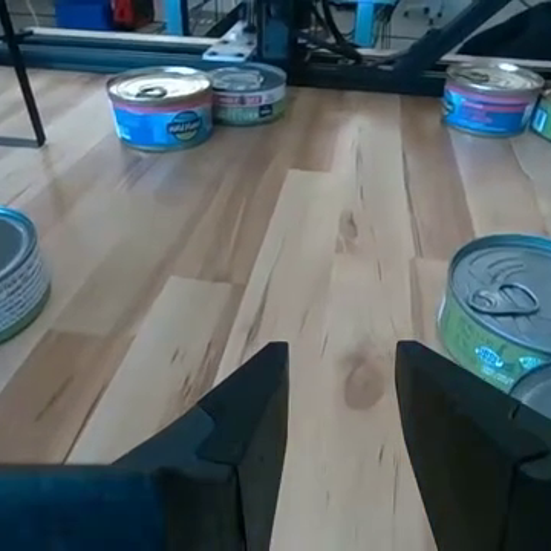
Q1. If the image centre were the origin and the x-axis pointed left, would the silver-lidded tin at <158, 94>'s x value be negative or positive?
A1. positive

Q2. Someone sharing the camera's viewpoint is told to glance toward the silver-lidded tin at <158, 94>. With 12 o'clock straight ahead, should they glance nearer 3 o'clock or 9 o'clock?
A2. 9 o'clock

